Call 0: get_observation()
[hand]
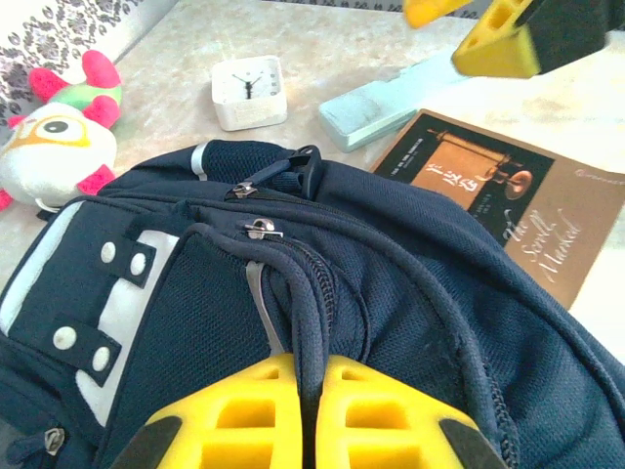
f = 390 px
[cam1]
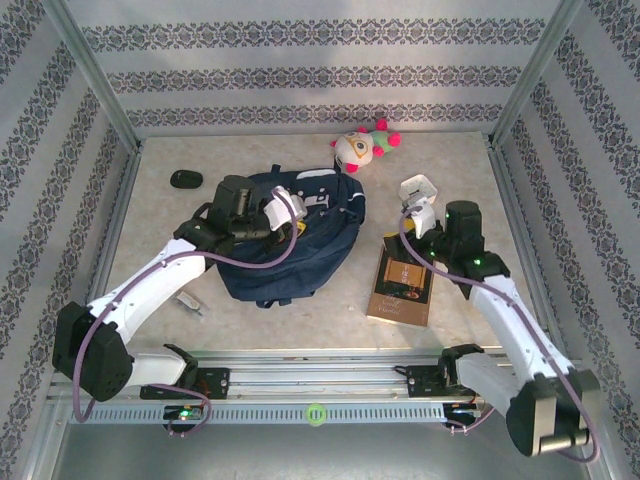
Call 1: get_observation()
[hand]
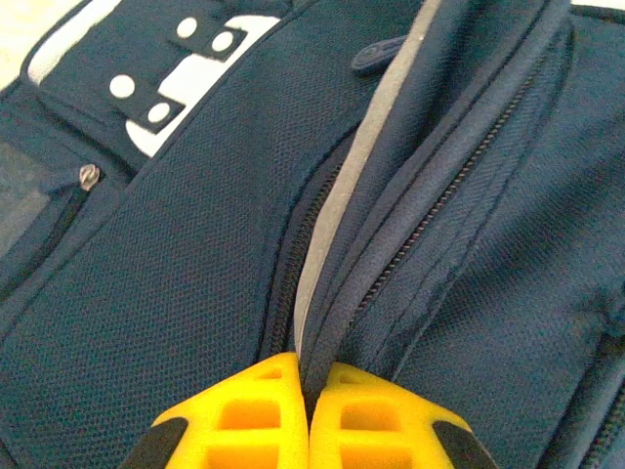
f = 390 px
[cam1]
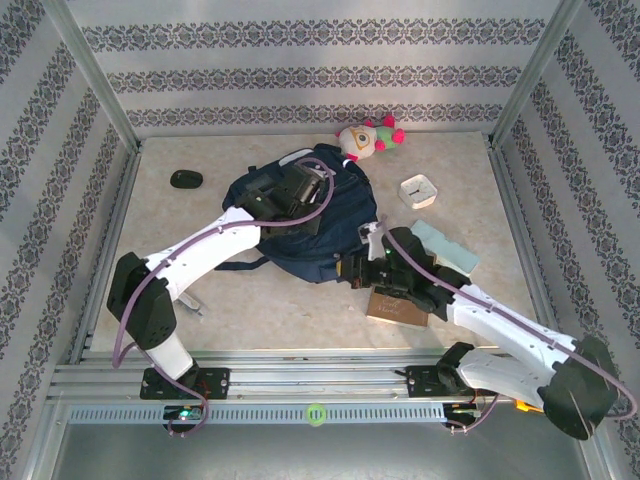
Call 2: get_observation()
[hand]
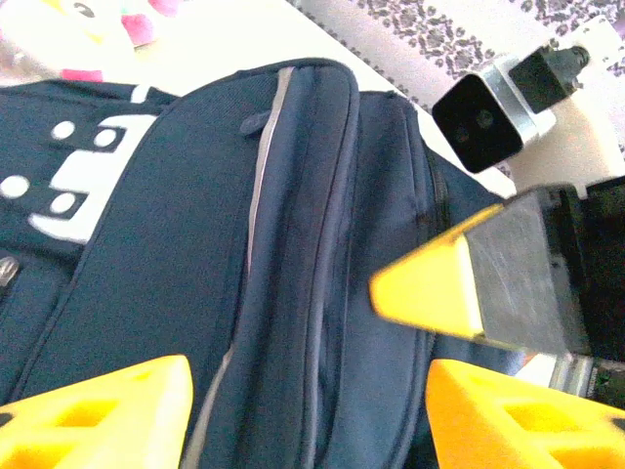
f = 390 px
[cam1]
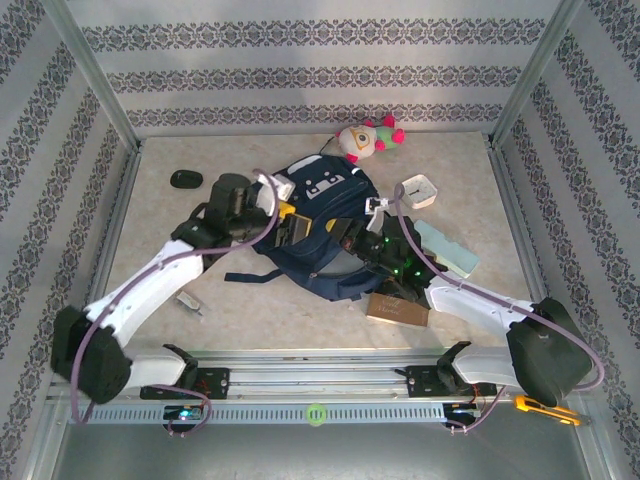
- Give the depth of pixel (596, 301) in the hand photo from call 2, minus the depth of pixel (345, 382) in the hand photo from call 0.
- 64 millimeters.
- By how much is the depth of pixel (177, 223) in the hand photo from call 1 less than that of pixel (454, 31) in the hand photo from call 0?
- 383 millimeters.
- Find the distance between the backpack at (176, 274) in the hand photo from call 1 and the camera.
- ~136 millimeters.
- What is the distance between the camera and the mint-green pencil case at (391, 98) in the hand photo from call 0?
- ~436 millimeters.
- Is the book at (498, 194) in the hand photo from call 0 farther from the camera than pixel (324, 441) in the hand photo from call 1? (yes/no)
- Yes.
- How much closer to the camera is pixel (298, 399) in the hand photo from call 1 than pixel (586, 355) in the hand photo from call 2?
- 71 millimeters.
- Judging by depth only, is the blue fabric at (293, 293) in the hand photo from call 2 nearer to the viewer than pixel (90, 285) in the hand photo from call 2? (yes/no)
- Yes.
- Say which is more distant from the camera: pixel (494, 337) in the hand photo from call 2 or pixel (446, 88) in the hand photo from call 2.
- Pixel (446, 88) in the hand photo from call 2.
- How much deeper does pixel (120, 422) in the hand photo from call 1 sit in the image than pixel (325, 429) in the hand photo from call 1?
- ~58 millimeters.
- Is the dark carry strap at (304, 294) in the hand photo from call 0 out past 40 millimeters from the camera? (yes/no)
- Yes.
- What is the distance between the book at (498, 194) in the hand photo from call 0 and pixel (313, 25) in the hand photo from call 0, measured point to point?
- ~398 millimeters.
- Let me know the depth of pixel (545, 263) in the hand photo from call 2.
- ~135 millimeters.
